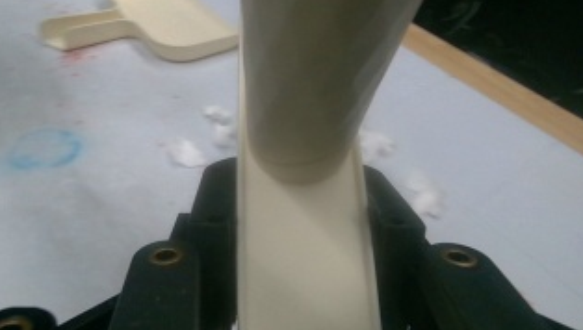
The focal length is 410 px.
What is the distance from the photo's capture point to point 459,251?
7.6 cm

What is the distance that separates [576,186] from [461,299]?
35.8cm

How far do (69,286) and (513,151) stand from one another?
1.203ft

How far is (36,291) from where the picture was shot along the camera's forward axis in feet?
0.697

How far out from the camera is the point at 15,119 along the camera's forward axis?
11.98 inches

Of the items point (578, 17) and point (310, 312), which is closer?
point (310, 312)

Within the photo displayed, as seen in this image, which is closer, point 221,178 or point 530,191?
point 221,178

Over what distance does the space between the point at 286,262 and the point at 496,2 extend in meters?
2.053

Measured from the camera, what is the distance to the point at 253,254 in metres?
0.081

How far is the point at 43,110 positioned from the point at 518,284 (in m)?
0.375

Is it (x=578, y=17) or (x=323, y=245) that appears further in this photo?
(x=578, y=17)

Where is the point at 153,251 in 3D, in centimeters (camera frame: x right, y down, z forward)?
(-2.5, 1.6, 7.2)

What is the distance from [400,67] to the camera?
44.6cm

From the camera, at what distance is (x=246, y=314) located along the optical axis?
7.5cm

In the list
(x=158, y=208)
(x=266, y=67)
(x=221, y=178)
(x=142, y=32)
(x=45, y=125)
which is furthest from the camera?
(x=142, y=32)

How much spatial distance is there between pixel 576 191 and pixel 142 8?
0.467 m

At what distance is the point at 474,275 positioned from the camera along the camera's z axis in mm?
69

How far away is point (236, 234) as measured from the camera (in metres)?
0.083

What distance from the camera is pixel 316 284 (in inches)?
3.10

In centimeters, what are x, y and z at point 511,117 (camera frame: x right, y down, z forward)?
(21.2, -4.5, 41.1)

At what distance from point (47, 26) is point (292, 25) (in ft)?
1.337

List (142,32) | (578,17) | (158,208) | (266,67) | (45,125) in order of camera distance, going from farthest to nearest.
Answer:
(578,17) → (142,32) → (45,125) → (158,208) → (266,67)

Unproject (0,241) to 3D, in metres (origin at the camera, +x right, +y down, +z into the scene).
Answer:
(-0.178, 0.047, 0.229)
